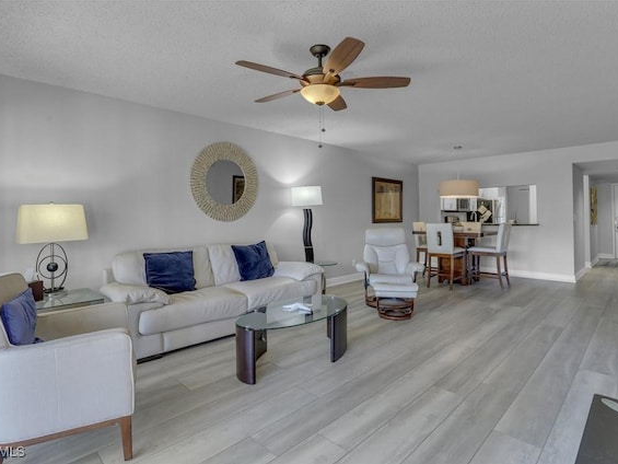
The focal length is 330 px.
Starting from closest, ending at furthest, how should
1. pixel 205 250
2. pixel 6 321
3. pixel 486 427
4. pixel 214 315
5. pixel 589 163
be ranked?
pixel 6 321
pixel 486 427
pixel 214 315
pixel 205 250
pixel 589 163

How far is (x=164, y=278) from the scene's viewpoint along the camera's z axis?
328cm

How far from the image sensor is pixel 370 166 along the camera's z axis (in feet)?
21.8

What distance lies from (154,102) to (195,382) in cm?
286

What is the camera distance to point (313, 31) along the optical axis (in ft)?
7.38

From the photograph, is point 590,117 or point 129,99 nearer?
point 129,99

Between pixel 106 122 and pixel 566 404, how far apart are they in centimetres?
444

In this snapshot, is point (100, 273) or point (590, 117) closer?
point (100, 273)

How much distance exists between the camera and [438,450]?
1709 mm

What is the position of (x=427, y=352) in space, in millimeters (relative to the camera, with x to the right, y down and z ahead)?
(1016, 1044, 2918)

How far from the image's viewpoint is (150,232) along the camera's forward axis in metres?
3.66

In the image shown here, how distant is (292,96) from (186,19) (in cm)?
148

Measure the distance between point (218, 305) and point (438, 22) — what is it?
280 cm

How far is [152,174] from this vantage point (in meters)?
3.68

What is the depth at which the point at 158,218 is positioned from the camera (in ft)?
12.2

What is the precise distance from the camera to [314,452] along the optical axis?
169 cm

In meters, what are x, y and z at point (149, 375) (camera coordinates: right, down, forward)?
(-1.22, 1.10, 2.52)

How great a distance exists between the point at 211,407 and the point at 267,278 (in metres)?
1.96

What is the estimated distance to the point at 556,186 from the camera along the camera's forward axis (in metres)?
6.20

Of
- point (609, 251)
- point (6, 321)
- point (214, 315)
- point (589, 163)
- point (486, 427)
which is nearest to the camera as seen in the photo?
point (6, 321)

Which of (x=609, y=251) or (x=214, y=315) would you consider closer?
(x=214, y=315)

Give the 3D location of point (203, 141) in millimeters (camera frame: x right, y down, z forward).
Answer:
(-1302, -1115, 4093)

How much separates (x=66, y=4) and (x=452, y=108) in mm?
3693
